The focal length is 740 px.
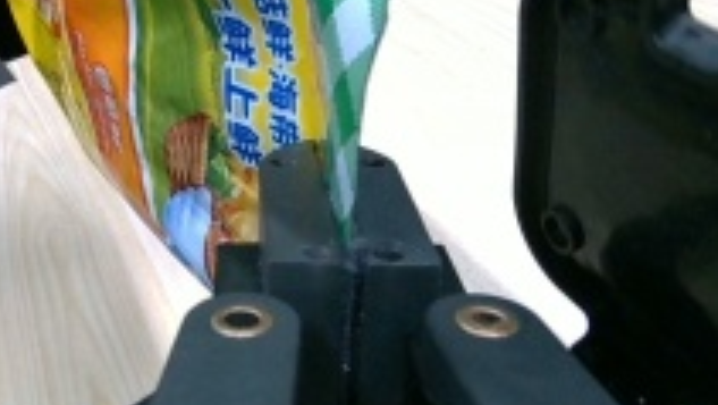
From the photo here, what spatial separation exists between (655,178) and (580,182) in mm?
22

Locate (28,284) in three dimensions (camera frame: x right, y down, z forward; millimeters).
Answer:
(-146, 37, 314)

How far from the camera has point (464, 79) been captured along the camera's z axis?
15.37 inches

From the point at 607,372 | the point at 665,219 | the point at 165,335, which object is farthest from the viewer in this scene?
the point at 165,335

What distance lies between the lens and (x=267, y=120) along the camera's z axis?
0.391 ft

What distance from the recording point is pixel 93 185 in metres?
0.362

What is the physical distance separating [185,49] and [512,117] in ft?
0.813

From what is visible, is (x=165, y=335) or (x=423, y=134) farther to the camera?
(x=423, y=134)

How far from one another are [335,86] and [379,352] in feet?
0.098

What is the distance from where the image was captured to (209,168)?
152mm

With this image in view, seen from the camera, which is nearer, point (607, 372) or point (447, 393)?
point (447, 393)

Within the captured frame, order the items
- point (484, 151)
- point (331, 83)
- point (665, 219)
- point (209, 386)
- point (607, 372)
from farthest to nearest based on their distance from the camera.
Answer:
point (484, 151), point (607, 372), point (665, 219), point (331, 83), point (209, 386)

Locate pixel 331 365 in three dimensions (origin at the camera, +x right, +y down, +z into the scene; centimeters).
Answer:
(-0.3, 1.8, 8.3)

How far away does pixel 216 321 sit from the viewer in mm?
72

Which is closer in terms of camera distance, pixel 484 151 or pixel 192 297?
pixel 192 297

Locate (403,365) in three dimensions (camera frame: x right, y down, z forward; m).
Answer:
(0.005, 0.018, 0.084)

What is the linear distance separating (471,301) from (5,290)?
28.9 centimetres

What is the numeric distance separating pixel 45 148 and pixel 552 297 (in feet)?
0.906

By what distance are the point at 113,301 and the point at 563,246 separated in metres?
0.205

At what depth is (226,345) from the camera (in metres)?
0.068

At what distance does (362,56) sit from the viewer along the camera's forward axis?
82 millimetres

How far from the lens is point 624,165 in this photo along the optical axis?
0.131 m

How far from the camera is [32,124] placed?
0.417 meters
